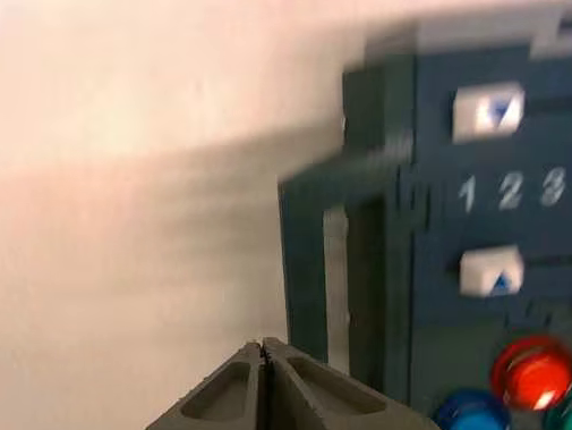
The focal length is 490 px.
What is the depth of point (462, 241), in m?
0.192
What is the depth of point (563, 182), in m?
0.184
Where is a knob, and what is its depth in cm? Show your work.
Pixel: (532, 371)
Endpoints: (509, 404), (557, 342)
Apparent span = sqrt((557 - 509)^2 + (404 - 342)^2) = 78 px
True span: about 3.3 cm
Distance = focal length * true span / apparent span = 490 * 3.3 / 78 = 20.7 cm
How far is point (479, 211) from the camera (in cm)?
18.8
